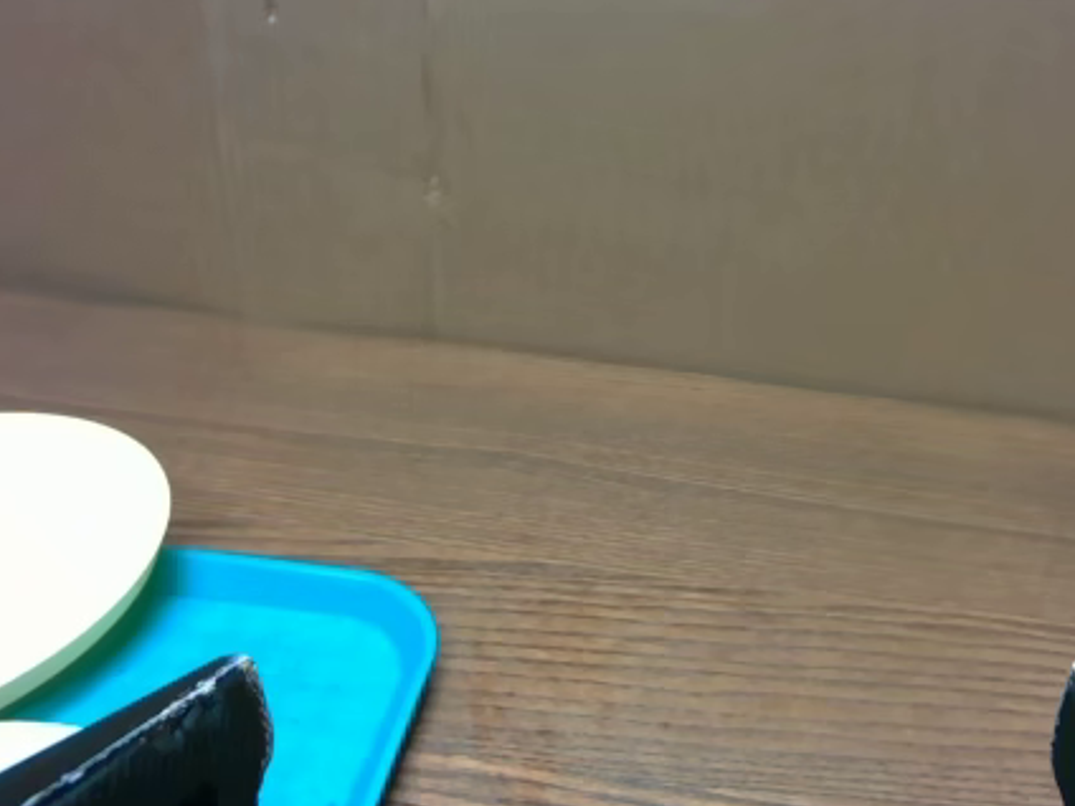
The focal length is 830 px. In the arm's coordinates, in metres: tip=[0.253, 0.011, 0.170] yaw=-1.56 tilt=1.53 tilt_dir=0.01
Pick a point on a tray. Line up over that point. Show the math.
Tray: at (323, 645)
Going straight down, the gripper lands: below the picture
Error right in the picture ≈ -0.118 m
Error up in the picture ≈ 0.185 m
Picture right, in the arm's axes = (cos(yaw), sin(yaw)) = (cos(-1.56), sin(-1.56)) = (0.011, -1.000)
Picture up, in the arm's axes = (-sin(yaw), cos(yaw)) = (1.000, 0.011)
Move = error right * picture right + error up * picture up = -0.118 * (0.011, -1.000) + 0.185 * (1.000, 0.011) = (0.184, 0.120) m
Goal = tip + move = (0.253, 0.011) + (0.184, 0.120) = (0.437, 0.131) m
Distance to move = sqrt(0.184^2 + 0.120^2) = 0.220 m
Lined up already (within 0.02 m)? 0.220 >= 0.02, so no
